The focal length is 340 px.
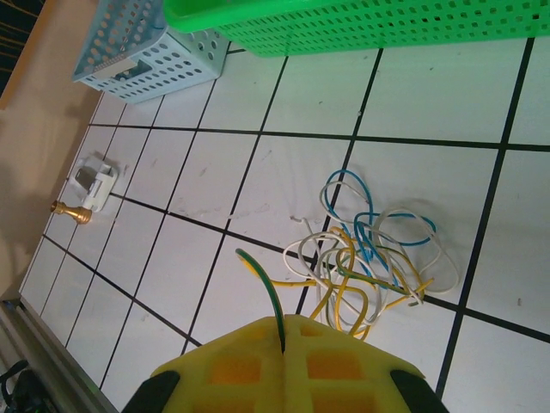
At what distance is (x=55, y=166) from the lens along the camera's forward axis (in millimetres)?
619

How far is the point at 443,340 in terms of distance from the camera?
0.190 meters

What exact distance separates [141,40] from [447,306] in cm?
54.2

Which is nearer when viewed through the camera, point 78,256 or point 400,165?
point 400,165

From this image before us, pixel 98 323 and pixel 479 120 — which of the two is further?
pixel 98 323

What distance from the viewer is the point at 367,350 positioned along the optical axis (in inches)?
2.75

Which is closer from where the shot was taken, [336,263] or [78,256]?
[336,263]

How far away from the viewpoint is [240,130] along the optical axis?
0.344m

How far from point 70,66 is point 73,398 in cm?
54.6

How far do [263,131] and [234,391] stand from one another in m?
0.287

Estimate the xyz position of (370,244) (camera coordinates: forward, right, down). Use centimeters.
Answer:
(22.5, 6.4, 2.3)

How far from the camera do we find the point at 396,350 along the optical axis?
0.202 meters

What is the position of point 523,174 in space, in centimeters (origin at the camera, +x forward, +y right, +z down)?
(19.1, 14.1, -2.0)

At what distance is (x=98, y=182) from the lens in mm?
447

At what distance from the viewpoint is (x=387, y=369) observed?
2.48 inches

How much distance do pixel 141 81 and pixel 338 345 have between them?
433mm

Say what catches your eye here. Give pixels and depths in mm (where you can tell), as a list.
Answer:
- cables (371, 255)
- pale blue basket (146, 43): 336 mm

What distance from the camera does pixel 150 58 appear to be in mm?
364
